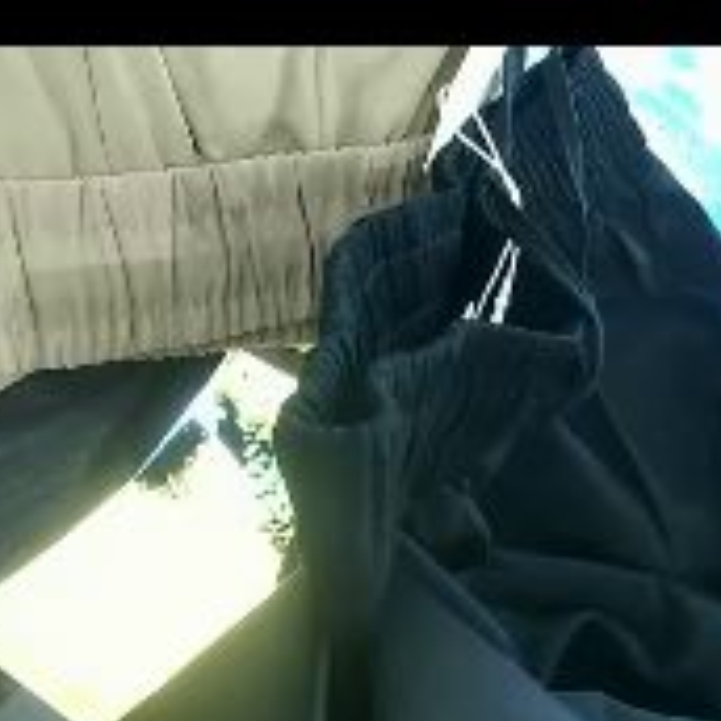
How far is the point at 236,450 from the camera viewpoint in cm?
34.9

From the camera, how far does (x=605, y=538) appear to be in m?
0.33

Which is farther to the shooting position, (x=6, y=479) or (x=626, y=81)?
(x=626, y=81)

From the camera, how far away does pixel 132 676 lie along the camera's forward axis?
325 millimetres

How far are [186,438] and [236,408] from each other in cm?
2.0

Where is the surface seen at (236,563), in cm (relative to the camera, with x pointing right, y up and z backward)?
(-4.3, -7.0, -34.3)

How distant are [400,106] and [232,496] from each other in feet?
0.46

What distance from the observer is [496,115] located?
0.976 ft

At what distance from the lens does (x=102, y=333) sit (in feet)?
0.96

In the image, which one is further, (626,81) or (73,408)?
(626,81)

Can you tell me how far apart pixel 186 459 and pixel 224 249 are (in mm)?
81

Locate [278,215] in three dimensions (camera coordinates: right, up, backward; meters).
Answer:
(-0.024, 0.043, -0.304)

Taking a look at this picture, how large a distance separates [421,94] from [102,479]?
159 millimetres

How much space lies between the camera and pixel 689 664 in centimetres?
32.3

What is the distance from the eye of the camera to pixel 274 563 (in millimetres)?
348

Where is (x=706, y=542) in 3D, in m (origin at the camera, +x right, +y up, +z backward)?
(0.121, -0.064, -0.351)

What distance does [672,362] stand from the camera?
1.154 feet

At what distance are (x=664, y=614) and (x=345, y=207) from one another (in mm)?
168

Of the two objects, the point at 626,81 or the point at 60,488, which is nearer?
the point at 60,488

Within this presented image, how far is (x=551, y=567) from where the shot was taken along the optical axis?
0.32 m

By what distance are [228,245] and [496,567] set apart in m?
0.13
